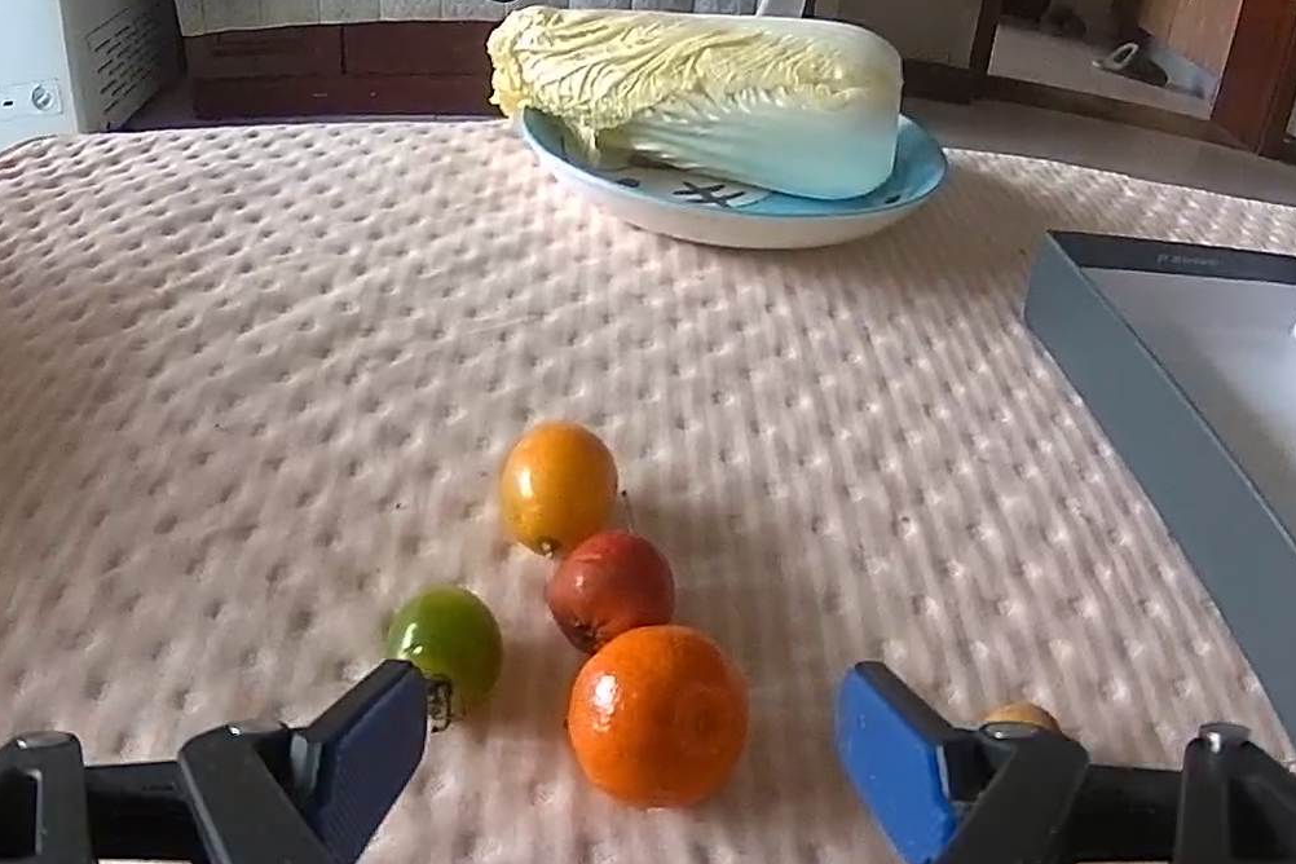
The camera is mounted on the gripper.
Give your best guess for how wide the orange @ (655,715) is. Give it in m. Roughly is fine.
roughly 0.04 m
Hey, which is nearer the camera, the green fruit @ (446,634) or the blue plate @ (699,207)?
The green fruit is nearer.
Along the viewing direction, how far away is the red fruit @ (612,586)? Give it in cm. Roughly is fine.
Depth: 22 cm.
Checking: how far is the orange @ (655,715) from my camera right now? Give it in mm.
189 mm.
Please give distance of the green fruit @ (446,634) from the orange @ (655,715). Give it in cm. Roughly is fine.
Around 5 cm.
